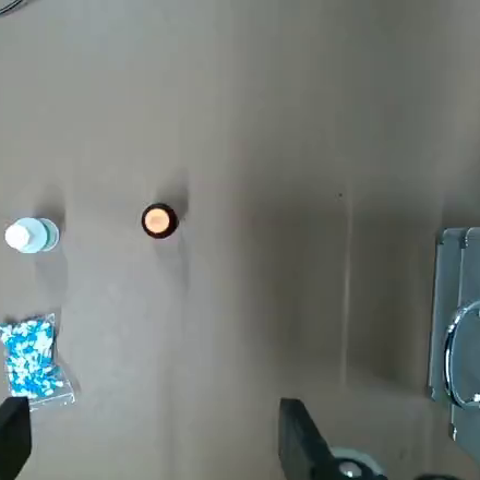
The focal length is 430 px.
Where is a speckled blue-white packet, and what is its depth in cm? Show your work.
Location: (36, 375)
Opposite edges: (25, 321), (45, 404)
Apparent span = sqrt((45 - 25)**2 + (404 - 321)**2) = 85 px
True span ~ 12.9 cm
Distance = focal length * true span / apparent span = 430 * 12.9 / 85 = 65.3 cm
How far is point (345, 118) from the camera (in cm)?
58.4
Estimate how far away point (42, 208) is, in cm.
60.6
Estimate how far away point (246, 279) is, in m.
0.608
